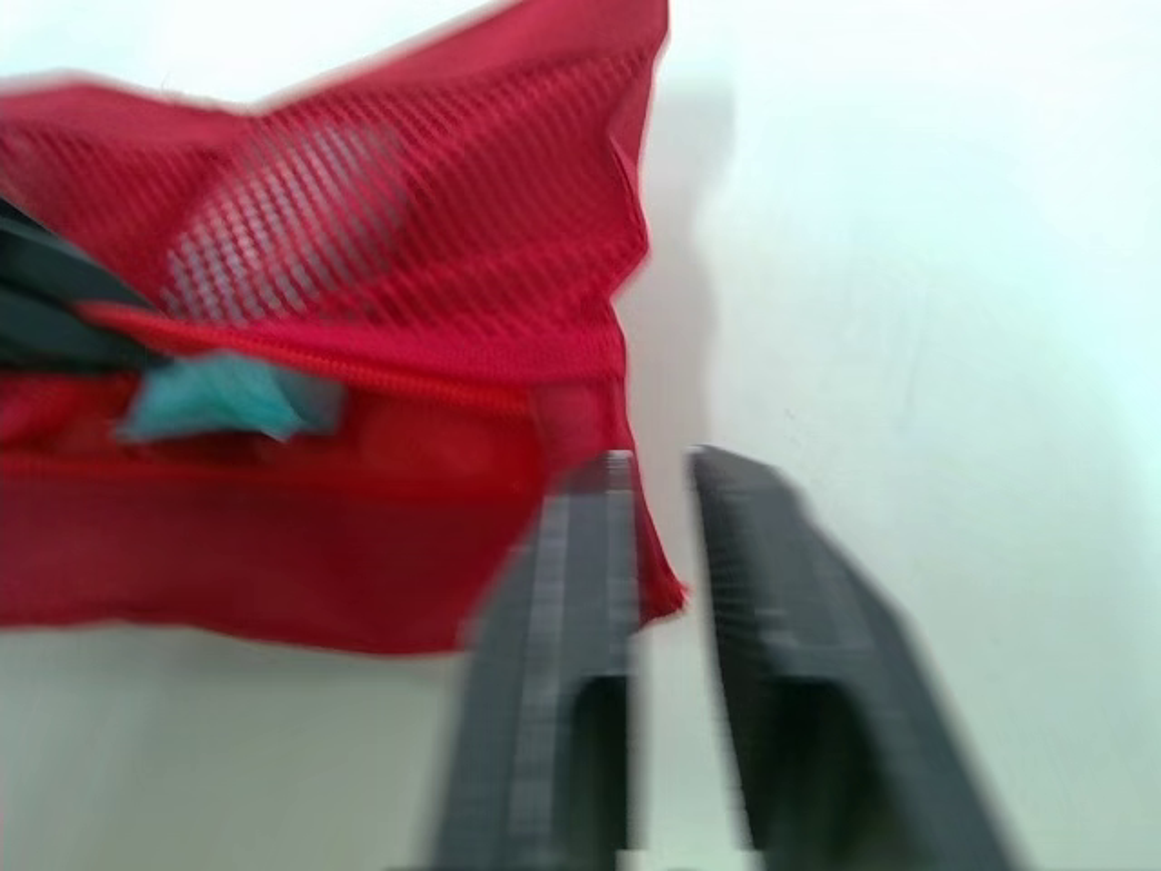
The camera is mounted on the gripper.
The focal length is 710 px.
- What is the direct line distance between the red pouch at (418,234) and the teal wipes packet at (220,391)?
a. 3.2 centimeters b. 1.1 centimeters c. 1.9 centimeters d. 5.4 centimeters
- d
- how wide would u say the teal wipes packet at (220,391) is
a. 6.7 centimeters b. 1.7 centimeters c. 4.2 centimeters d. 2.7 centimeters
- b
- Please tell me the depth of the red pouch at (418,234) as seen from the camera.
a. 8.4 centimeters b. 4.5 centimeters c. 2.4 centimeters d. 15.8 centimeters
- d
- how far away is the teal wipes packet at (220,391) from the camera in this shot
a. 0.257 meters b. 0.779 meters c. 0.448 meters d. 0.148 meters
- d
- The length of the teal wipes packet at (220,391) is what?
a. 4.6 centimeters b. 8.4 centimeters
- a
